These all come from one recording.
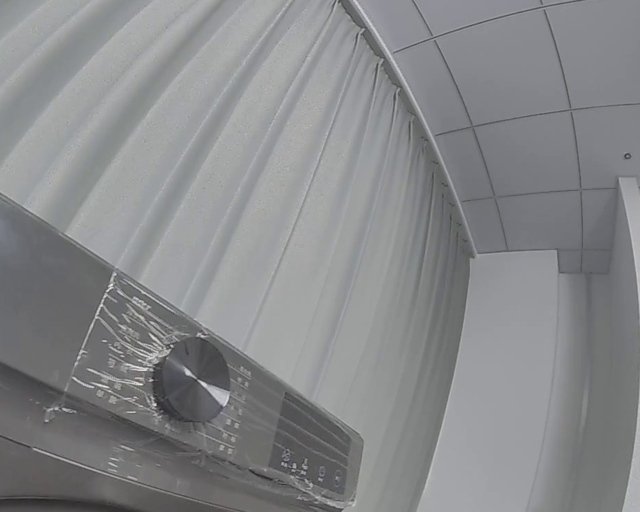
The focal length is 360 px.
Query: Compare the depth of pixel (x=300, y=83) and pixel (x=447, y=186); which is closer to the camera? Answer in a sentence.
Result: From the camera's viewpoint, the closer of pixel (x=300, y=83) and pixel (x=447, y=186) is pixel (x=300, y=83).
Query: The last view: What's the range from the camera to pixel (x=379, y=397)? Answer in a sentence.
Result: Pixel (x=379, y=397) is at a depth of 5.2 ft.
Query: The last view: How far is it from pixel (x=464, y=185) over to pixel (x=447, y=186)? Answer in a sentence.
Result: Taking depth into account, pixel (x=464, y=185) and pixel (x=447, y=186) are 0.4 ft apart.
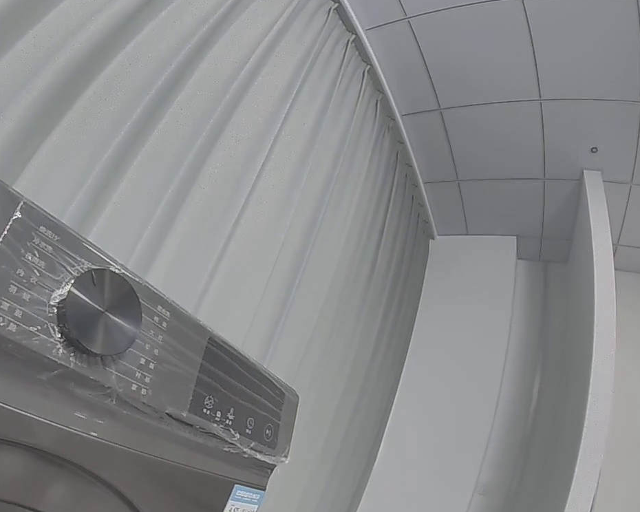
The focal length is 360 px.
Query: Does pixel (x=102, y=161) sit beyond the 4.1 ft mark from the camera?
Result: No.
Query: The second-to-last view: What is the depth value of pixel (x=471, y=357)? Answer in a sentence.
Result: By my estimate, pixel (x=471, y=357) is 8.7 ft from the camera.
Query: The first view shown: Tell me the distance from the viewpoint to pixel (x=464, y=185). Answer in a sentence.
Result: The distance from the camera to pixel (x=464, y=185) is 9.2 ft.
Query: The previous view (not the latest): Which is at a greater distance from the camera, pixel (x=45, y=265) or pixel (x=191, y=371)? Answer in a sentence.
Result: Looking at pixel (x=45, y=265) and pixel (x=191, y=371), the one further back is pixel (x=191, y=371).
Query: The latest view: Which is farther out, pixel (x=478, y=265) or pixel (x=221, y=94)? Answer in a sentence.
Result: Comparing how far pixel (x=478, y=265) and pixel (x=221, y=94) are from the camera, the farther is pixel (x=478, y=265).
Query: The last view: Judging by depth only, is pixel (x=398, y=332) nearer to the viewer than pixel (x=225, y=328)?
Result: No.
